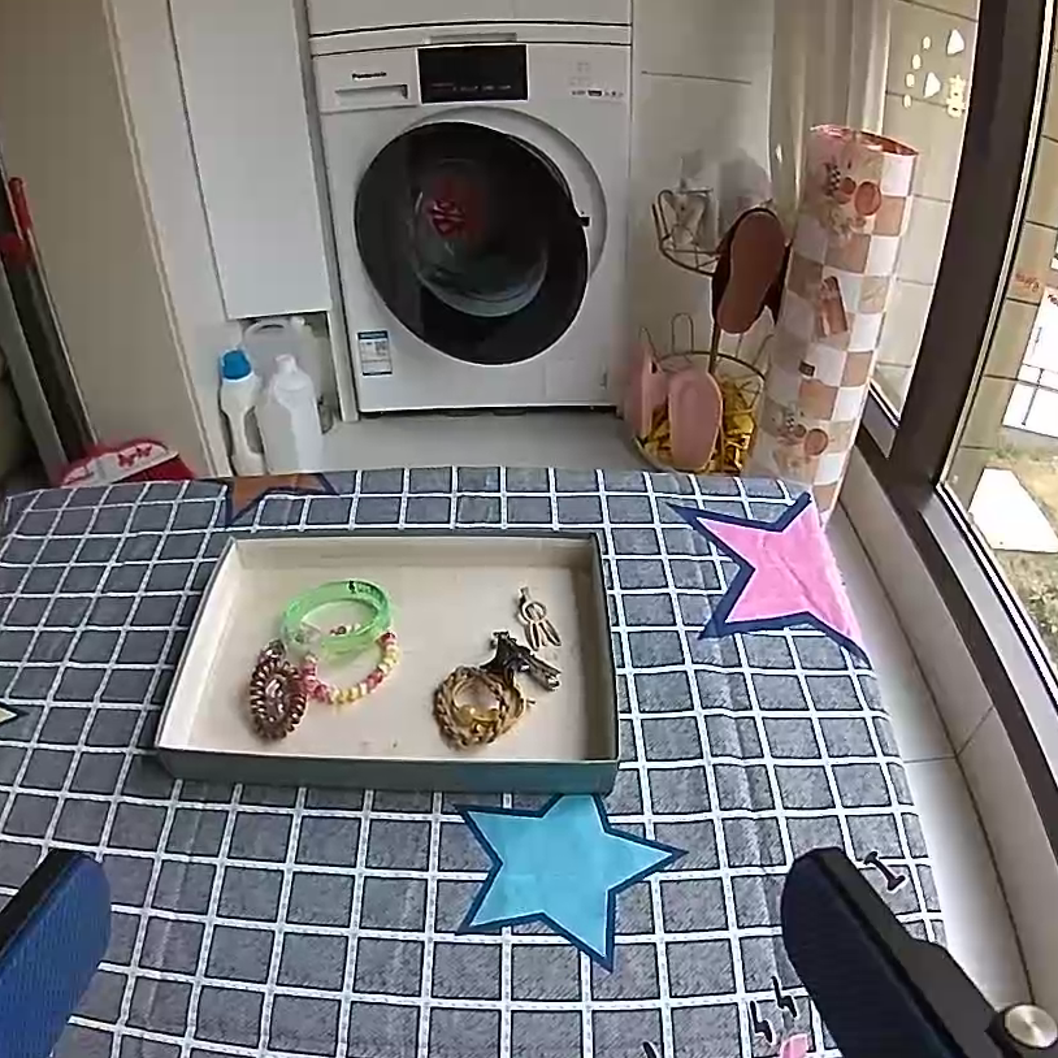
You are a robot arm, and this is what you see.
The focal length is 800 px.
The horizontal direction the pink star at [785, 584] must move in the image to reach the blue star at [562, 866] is left.
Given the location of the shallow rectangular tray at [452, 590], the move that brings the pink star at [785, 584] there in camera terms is 26.3 cm left, 0.7 cm down and 1.0 cm forward.
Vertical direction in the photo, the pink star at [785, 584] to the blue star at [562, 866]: down.
